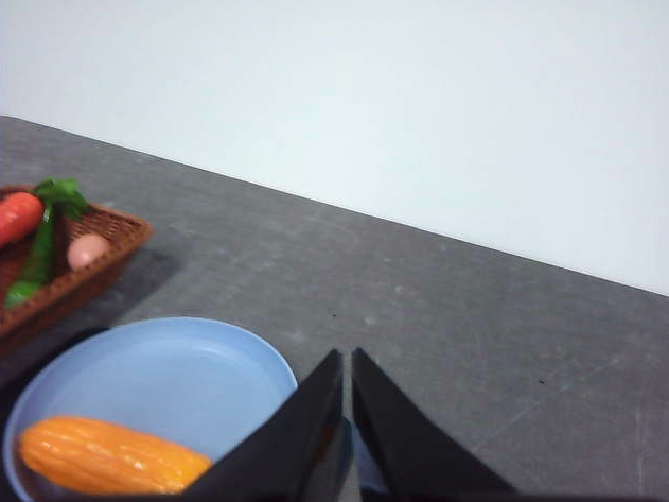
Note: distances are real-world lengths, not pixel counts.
Between the spot at (337,340) and the spot at (257,338), how far is it?
Answer: Somewhere around 4 inches.
Between the spot at (77,468) and the spot at (416,167), how far is it?
Answer: Somewhere around 22 inches.
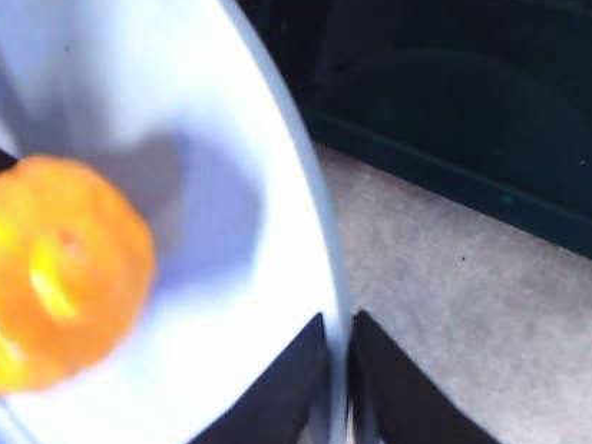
Between the spot at (207,314) and the spot at (33,417), how far is it?
Answer: Somewhere around 3 inches.
Between the spot at (197,43) and the spot at (293,78), how far is it?
Answer: Somewhere around 5 inches.
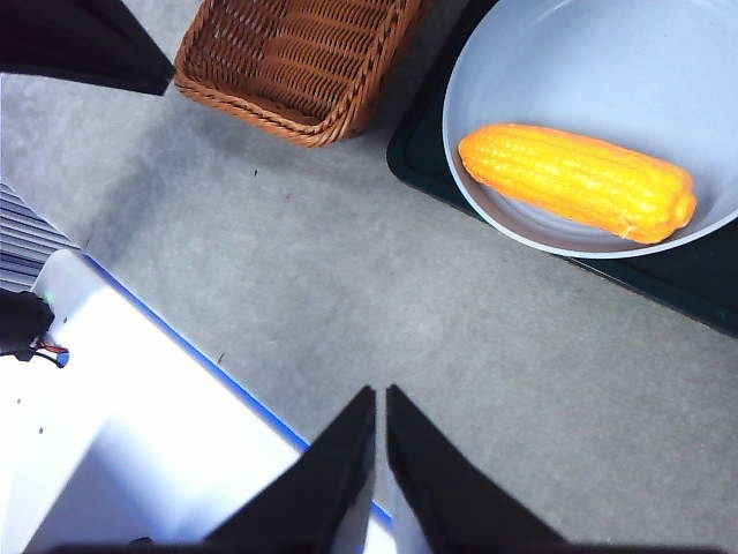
Between the spot at (465,450) and the spot at (142,135), how far is it?
Answer: Somewhere around 17 inches.
Between the spot at (460,164) and the spot at (454,391), how far is it?
Answer: Somewhere around 6 inches.
